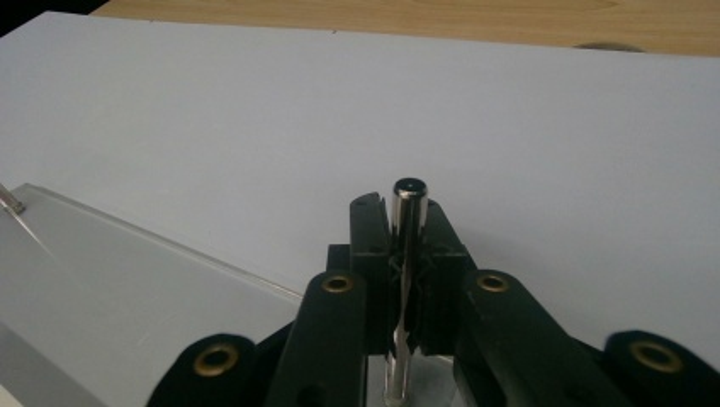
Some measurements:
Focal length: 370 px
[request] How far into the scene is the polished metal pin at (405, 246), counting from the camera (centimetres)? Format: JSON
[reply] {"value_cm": 7.9}
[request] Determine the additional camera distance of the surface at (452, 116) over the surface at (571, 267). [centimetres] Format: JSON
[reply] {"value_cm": 5.3}
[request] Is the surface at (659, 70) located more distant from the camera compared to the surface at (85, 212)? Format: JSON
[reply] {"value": false}
